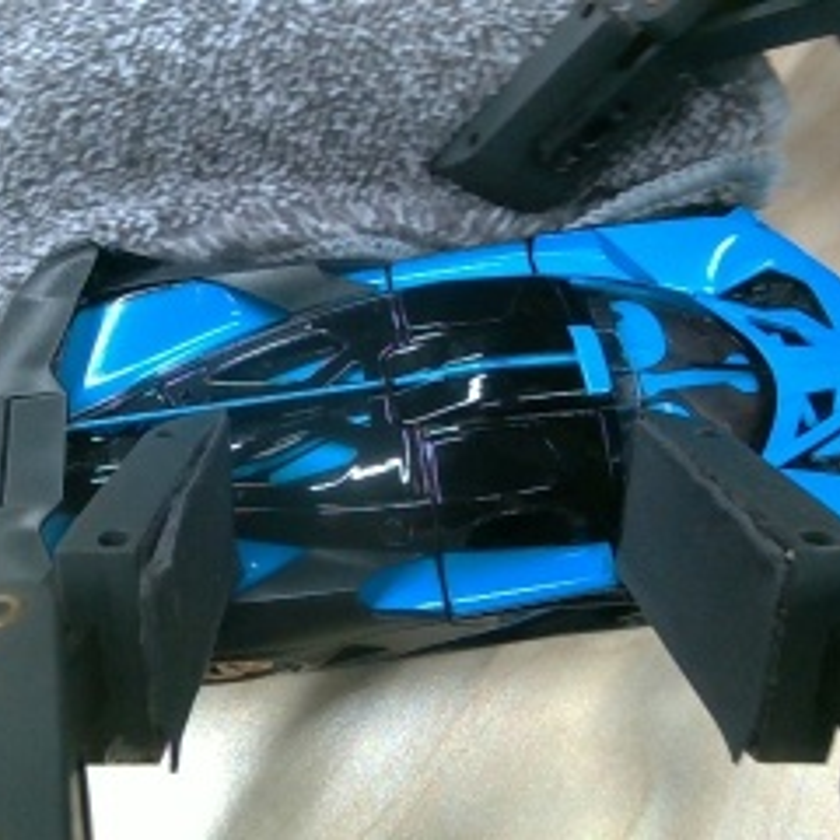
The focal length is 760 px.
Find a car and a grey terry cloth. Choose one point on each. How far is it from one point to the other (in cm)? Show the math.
Car: pixel (435, 383), depth ≈ 11.5 cm
Grey terry cloth: pixel (180, 131), depth ≈ 13.4 cm
Gap across the image ≈ 6.3 cm
Depth gap = 13.4 - 11.5 = 1.9 cm
Total distance = sqrt(gap across the image^2 + depth gap^2) = sqrt(6.3^2 + 1.9^2) = 6.6 cm
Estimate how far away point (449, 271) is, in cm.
12.6
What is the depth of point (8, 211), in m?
0.133
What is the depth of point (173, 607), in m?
0.073
